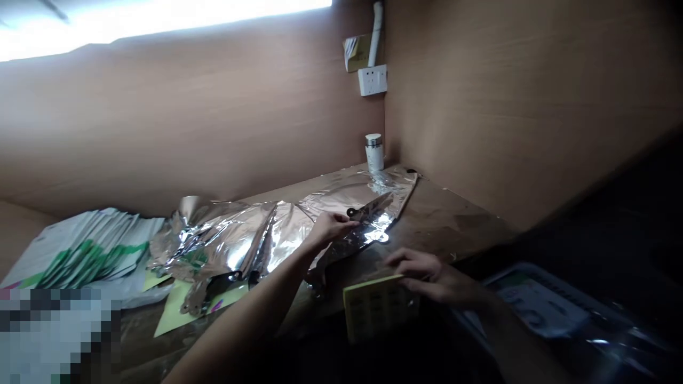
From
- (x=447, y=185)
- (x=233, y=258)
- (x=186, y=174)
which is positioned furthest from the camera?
(x=186, y=174)

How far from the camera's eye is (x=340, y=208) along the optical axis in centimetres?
52.7

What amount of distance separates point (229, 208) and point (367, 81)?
0.74 metres

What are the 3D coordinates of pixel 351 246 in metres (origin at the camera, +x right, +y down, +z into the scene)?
(0.016, 0.192, 0.437)

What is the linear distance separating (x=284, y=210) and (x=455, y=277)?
1.593 feet

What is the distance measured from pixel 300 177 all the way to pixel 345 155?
9.18 inches

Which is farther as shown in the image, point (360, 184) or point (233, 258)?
point (360, 184)

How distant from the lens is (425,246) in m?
0.40

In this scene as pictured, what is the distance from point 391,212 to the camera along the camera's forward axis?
49.5 cm

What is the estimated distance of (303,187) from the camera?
69.2 centimetres

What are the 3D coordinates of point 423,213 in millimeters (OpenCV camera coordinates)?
(222, 87, 475)

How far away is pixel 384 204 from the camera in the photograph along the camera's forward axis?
1.749 feet

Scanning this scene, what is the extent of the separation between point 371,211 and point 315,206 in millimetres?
193

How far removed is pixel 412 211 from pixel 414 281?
26.7cm

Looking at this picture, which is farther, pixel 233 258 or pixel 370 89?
pixel 370 89

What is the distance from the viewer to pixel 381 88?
547mm

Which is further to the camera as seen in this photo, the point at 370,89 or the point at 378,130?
the point at 378,130

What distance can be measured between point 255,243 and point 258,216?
0.11m

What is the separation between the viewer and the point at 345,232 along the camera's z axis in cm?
38.8

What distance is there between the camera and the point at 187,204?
1.802 feet

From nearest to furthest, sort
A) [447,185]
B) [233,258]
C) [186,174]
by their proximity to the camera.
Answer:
1. [233,258]
2. [447,185]
3. [186,174]

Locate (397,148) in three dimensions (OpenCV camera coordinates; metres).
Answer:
(0.213, -0.230, 0.682)

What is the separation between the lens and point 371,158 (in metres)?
0.65
